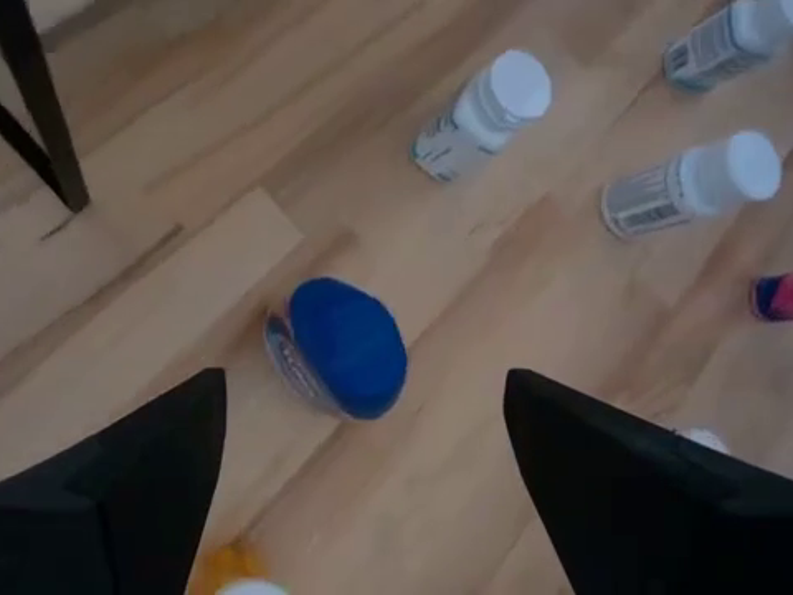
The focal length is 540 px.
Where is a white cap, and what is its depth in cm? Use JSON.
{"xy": [737, 166], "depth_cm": 31.1}
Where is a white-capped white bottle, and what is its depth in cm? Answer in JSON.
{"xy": [506, 98], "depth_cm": 27.7}
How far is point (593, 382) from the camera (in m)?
0.38
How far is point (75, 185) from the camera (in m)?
0.25
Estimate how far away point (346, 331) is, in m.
0.22
